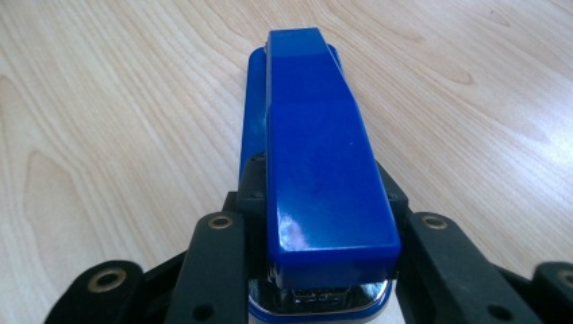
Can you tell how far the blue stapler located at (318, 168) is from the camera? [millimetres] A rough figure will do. 80
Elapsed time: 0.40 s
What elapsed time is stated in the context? The stated elapsed time is 0.40 s.
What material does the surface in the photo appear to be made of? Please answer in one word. Wood
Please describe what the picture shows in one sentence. A blue stapler rests on a light wood-grain surface between the black fingers of a gripper.
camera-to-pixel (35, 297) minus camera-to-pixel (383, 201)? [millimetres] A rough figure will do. 44
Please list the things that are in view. Blue stapler, black gripper fingers, wood-grain surface
